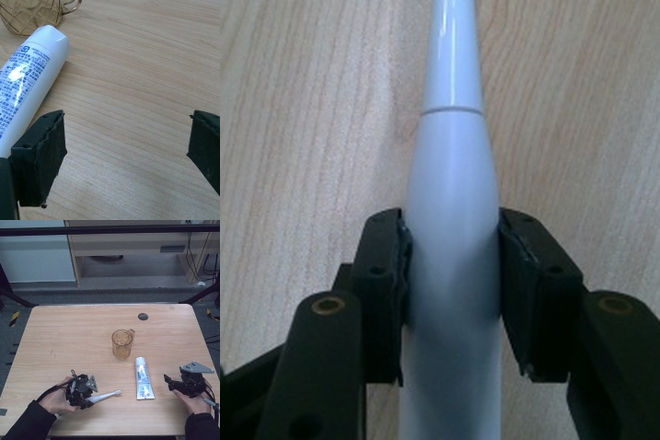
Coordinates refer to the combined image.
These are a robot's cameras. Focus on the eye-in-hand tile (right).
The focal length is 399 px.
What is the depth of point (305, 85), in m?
0.113
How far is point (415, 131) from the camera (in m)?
0.113
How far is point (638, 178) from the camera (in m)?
0.113
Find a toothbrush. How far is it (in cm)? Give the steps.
Location: (452, 275)
Edges: (404, 219), (497, 221)
Apparent size = √((497 − 404)² + (221 − 219)²) = 93 px
Real size ≈ 2.1 cm
Depth = focal length × real size ÷ apparent size = 399 × 2.1 ÷ 93 = 9.0 cm
